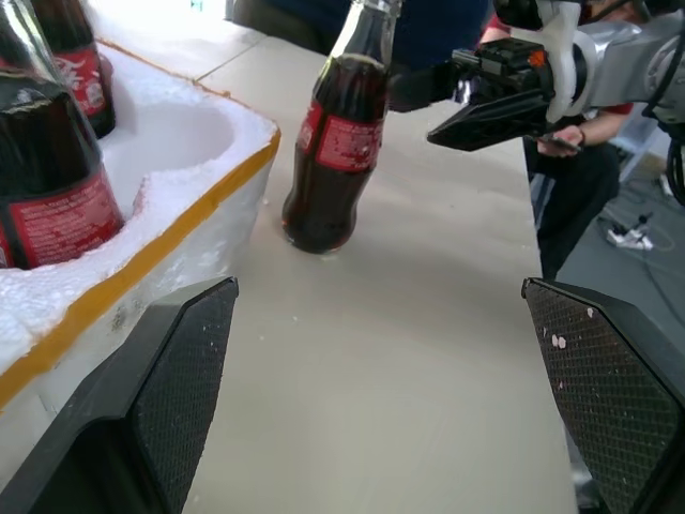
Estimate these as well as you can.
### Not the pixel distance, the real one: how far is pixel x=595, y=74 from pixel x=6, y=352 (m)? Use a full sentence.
The direct distance between pixel x=595, y=74 and pixel x=6, y=352 works out to 0.354 m.

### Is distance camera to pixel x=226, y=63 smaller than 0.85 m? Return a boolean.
True

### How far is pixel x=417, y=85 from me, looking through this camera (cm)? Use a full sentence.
From the lens, pixel x=417, y=85 is about 32.2 cm away.

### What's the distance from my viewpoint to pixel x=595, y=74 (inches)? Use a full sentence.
The z-distance from the camera to pixel x=595, y=74 is 11.4 in.

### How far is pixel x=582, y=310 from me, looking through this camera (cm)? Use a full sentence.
The estimated depth of pixel x=582, y=310 from the camera is 8.1 cm.

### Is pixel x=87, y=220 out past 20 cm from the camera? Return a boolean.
False

